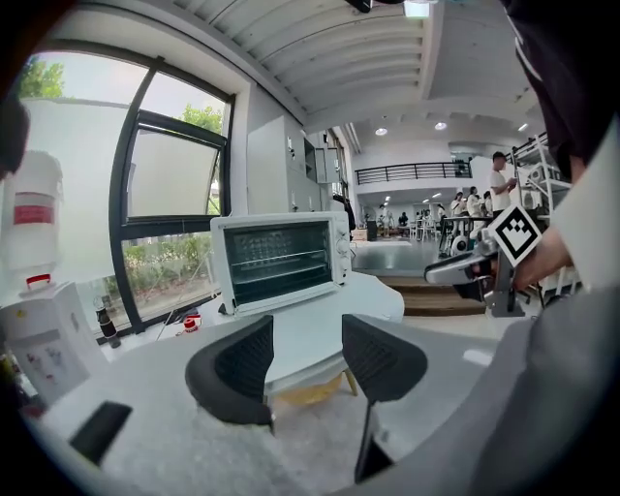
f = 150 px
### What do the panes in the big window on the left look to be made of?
Glass

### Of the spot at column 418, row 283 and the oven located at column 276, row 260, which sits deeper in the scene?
the spot at column 418, row 283

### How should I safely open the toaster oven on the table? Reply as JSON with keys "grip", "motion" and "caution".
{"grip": "the handle along the edge of the front door", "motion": "pull gently outward and guide the door as it opens", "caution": "avoid touching the glass in case it is hot, and don't let the door drop"}

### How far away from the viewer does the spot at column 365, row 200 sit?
272.7 inches

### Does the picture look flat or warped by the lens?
Warped, with a strong fisheye effect

